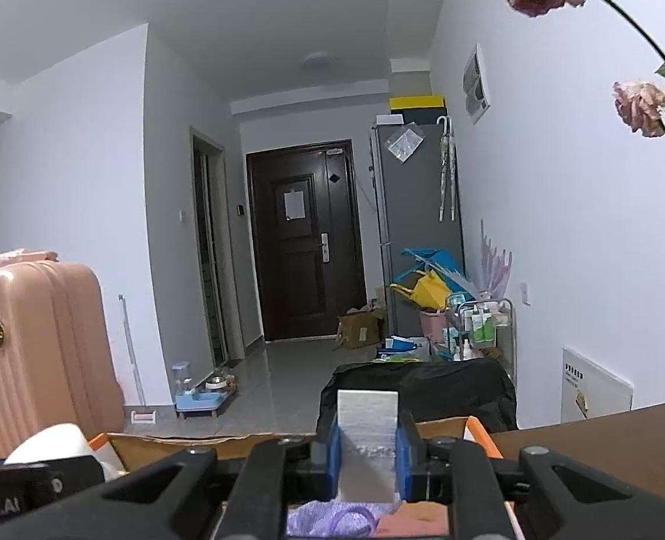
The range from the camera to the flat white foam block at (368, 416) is 0.12 m.
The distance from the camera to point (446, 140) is 2.73 m.
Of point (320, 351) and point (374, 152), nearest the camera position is point (374, 152).
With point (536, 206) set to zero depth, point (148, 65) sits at 1.09 m.
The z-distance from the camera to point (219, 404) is 2.62 m.
